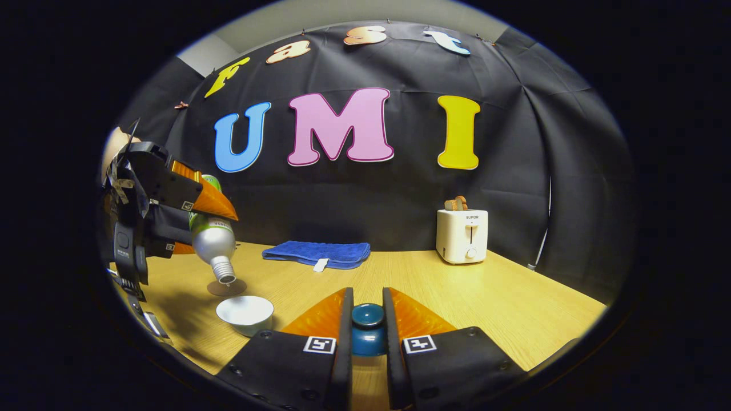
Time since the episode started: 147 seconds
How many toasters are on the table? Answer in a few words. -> Just one toaster.
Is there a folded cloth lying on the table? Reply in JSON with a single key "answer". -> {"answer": "yes"}
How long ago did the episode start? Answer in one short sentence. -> The episode started 147 seconds ago.
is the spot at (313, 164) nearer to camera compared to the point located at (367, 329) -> no
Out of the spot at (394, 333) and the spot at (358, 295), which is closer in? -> spot at (394, 333)
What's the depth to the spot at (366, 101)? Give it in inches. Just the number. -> 21.1
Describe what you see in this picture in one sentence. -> A wide-angle view shows a wooden table with a small white bowl, a folded blue cloth, a toaster and a teal object between your gripper's fingers, while another gripper holds a bottle in front of a black backdrop with colourful letters.
